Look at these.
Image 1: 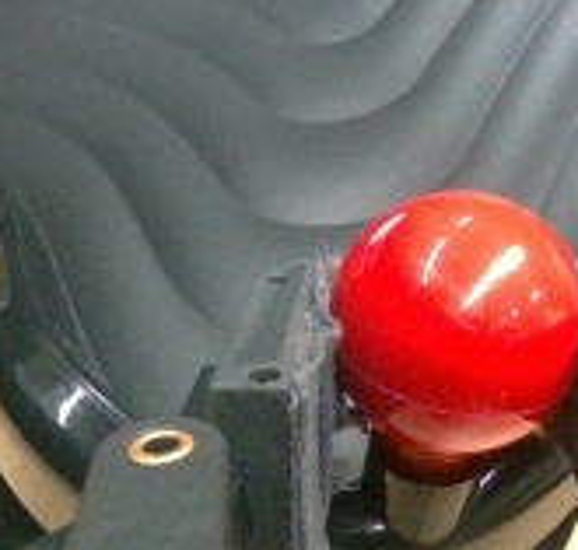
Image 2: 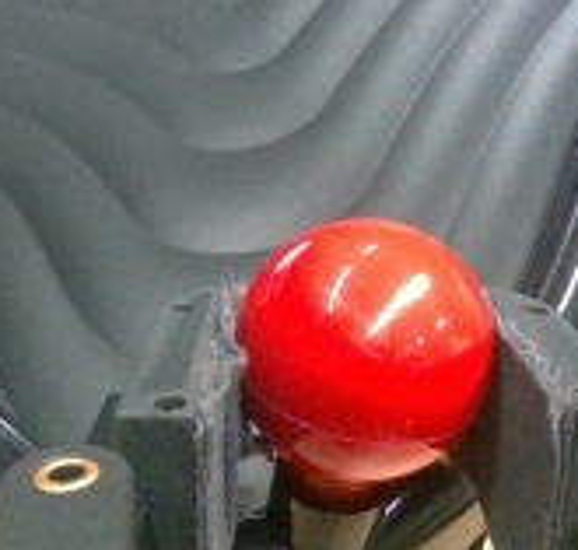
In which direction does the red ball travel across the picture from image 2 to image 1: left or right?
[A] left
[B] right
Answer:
B
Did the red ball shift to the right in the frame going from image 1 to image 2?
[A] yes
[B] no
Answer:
B
